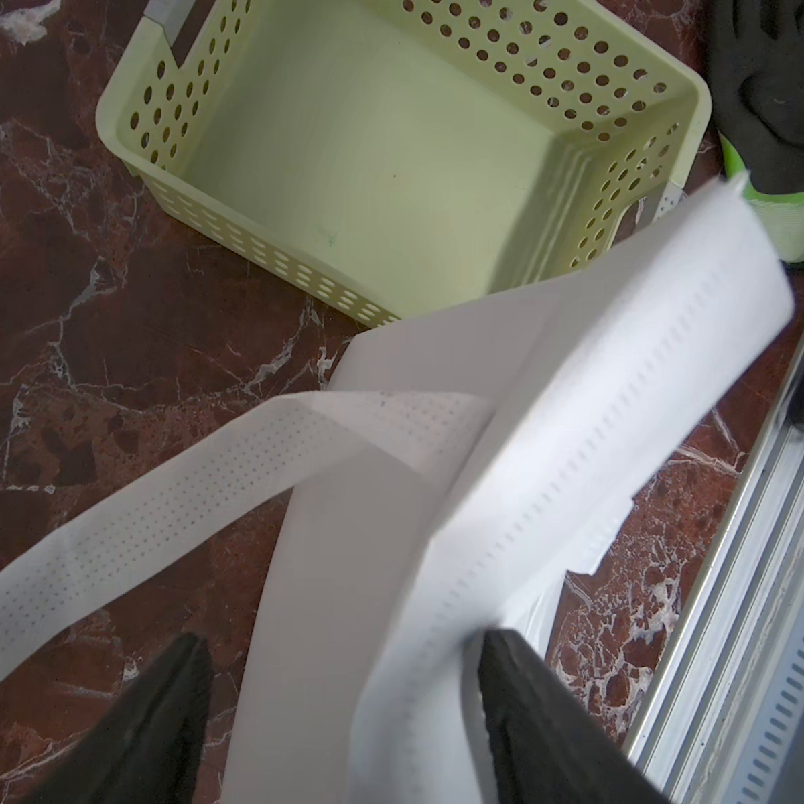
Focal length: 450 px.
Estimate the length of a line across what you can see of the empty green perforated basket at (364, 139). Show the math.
Real span ≈ 32.0 cm
Opposite edges: (124, 163), (692, 163)
Apparent span = 692 − 124 = 568 px
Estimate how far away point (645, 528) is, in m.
0.349
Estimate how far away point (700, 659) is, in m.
0.352
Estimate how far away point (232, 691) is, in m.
0.297
